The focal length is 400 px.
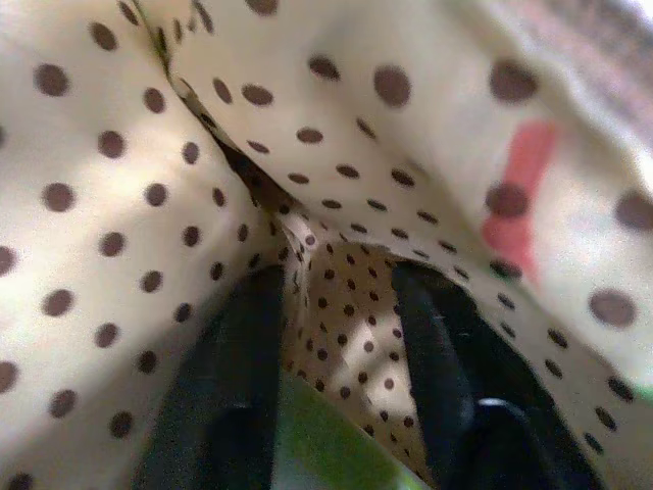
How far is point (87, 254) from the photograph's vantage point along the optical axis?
0.213 feet

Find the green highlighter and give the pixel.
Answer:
(316, 455)

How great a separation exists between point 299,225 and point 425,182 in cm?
6.4

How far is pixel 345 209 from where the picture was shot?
88mm

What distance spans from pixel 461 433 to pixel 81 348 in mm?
64

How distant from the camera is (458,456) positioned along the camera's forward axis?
0.212 feet

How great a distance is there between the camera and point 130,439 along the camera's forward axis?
0.073m

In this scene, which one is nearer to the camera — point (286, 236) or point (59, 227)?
point (59, 227)

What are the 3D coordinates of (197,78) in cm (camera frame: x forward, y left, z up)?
(7.5, 2.3, 3.1)

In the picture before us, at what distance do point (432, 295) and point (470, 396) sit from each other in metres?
0.022

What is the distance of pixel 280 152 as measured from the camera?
74 mm

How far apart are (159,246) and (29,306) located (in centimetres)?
2.1

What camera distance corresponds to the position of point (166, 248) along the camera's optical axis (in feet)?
0.242

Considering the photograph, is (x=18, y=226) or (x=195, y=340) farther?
(x=195, y=340)

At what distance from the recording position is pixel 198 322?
8.2cm

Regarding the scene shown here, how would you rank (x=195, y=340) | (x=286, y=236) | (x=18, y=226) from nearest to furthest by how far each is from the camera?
1. (x=18, y=226)
2. (x=195, y=340)
3. (x=286, y=236)

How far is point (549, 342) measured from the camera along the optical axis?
0.221 ft

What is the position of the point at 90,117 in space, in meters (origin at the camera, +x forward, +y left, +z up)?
(0.065, 0.037, 0.021)
